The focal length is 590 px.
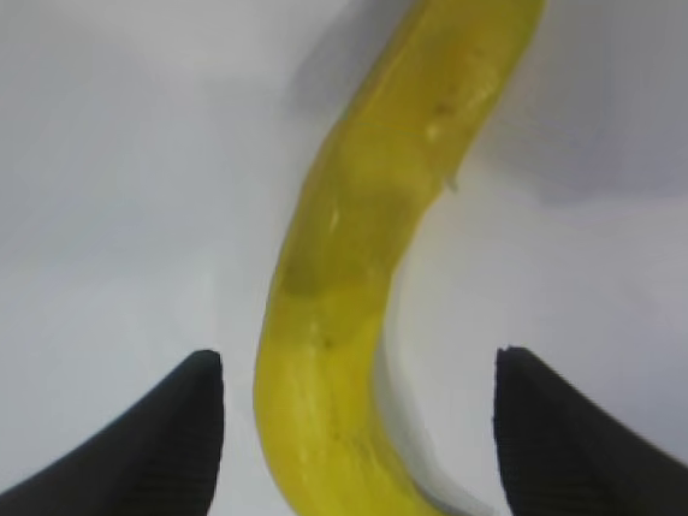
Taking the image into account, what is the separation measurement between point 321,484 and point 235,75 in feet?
0.404

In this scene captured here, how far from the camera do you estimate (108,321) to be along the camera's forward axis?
0.201m

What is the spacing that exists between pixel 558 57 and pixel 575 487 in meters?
0.133

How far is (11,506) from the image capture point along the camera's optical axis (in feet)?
0.228

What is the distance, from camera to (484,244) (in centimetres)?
18.8

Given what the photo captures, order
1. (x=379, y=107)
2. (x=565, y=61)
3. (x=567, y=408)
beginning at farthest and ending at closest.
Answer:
1. (x=565, y=61)
2. (x=379, y=107)
3. (x=567, y=408)

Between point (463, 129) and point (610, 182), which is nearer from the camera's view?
point (463, 129)

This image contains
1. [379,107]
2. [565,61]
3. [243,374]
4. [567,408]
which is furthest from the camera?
[243,374]

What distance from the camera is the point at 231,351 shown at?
0.659 feet

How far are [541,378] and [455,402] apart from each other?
101mm

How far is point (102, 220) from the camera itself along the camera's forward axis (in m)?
0.193

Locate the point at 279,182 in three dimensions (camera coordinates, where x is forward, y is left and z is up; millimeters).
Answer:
(187, 20, 24)

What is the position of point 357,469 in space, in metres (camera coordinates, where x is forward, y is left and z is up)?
(0.172, -0.004, -0.060)

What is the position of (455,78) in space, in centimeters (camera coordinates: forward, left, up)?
(14.6, -2.8, 4.5)

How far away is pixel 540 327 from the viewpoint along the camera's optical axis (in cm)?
19.3

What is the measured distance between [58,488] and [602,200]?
0.165 metres

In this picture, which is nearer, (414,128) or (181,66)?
(414,128)

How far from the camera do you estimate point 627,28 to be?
17.1 cm

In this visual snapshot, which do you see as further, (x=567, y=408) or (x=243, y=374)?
(x=243, y=374)

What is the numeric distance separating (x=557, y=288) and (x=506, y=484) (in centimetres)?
9.2

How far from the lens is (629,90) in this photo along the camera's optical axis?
6.89 inches

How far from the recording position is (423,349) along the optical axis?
7.75 inches

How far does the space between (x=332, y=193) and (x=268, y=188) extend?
0.041 m
